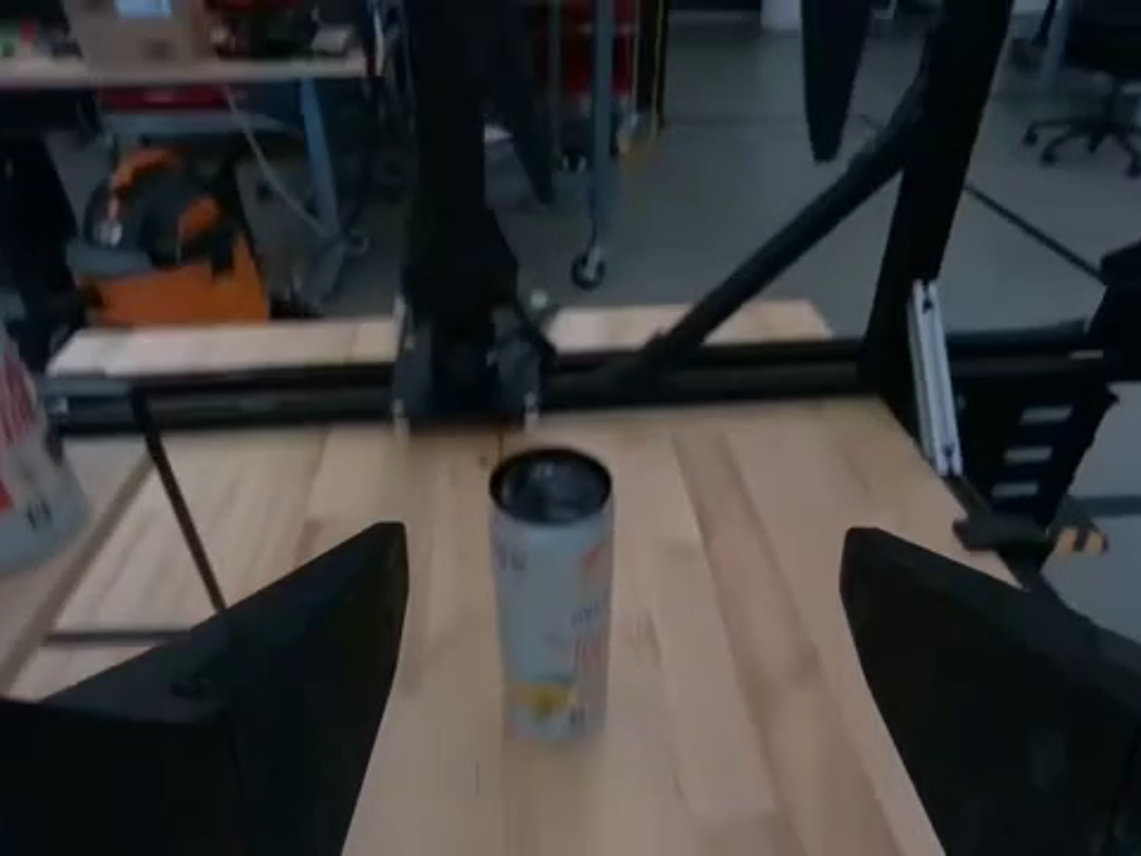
Give your best guess for how wide the canned beverage at pixel 552,593 is. Measure in m.
Answer:
It's about 0.052 metres across.
How far does the camera sit from the canned beverage at pixel 552,593, in m?
Answer:
Maybe 0.336 metres.
